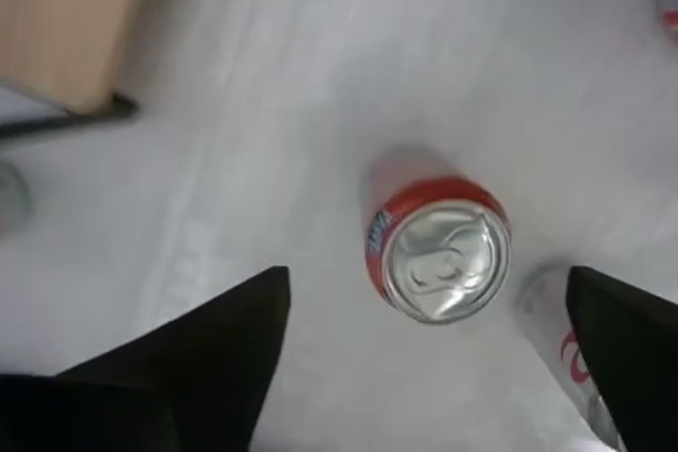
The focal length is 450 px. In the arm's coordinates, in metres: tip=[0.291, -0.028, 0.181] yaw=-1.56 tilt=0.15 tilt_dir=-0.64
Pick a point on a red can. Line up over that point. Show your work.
Red can: at (436, 252)
Going straight down, the gripper lands at: (395, 219)
Gap right in the image ≈ 0.014 m
Gap up in the image ≈ -0.011 m
Image right, in the arm's axes = (cos(yaw), sin(yaw)) = (cos(-1.56), sin(-1.56)) = (0.011, -1.000)
Image up, in the arm's axes = (-sin(yaw), cos(yaw)) = (1.000, 0.011)
Move = gap right × image right + gap up × image up = 0.014 × (0.011, -1.000) + (-0.011) × (1.000, 0.011) = (-0.011, -0.014) m
Goal = tip + move = (0.291, -0.028) + (-0.011, -0.014) = (0.280, -0.042) m
Distance to move = √((-0.011)² + (-0.014)²) = 0.018 m
Already lined up (within 0.02 m)? 0.018 < 0.02, so yes
